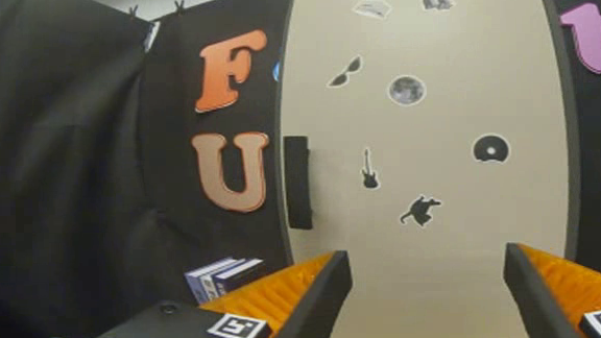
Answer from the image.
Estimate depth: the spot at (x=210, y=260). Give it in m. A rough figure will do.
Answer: 1.17
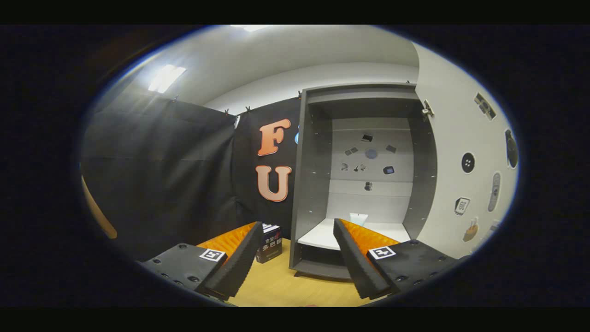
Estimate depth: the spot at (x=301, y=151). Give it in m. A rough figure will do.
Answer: 0.46
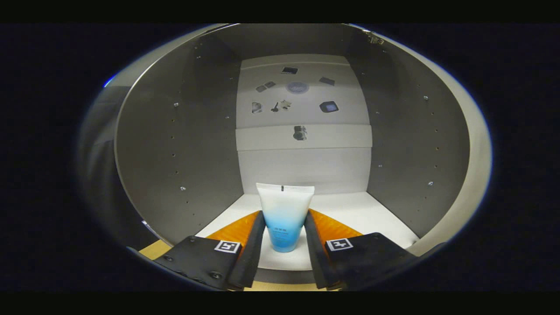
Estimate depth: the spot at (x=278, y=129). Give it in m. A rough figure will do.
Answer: 0.43
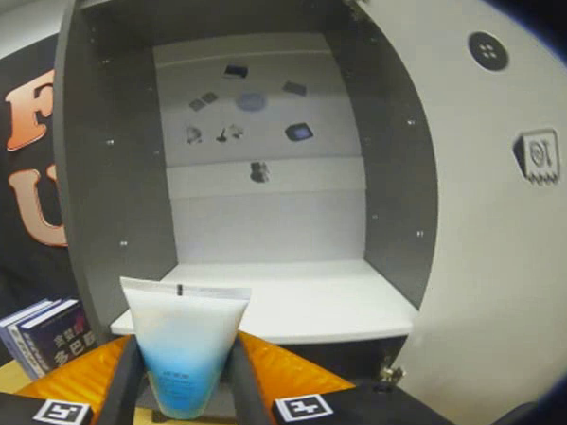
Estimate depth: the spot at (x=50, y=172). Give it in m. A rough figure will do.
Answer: 0.71
